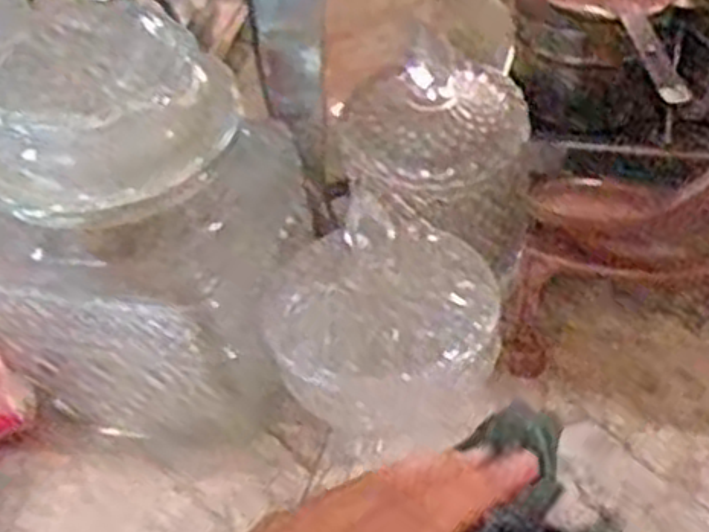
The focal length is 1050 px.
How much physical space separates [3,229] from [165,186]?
0.074 meters

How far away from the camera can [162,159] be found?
0.389 meters

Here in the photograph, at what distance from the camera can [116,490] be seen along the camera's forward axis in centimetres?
45.1

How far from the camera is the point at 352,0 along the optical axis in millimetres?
688

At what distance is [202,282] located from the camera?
40.3 centimetres

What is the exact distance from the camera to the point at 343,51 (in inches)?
27.14

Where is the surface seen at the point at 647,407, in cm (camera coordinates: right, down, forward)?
(13.2, 6.4, 45.2)

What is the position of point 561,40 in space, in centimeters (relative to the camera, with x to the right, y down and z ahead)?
(11.2, -11.8, 56.6)

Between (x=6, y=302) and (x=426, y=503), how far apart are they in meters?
0.199

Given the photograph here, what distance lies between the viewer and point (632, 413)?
45.0 cm

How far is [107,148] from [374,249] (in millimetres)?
103

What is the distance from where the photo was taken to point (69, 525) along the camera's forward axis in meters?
0.438

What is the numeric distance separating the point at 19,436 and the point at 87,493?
4.0 cm

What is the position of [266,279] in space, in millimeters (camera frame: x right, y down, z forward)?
(-35, 7, 441)

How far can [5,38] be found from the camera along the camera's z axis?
40.5cm

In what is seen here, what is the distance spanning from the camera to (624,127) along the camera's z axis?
0.575 meters
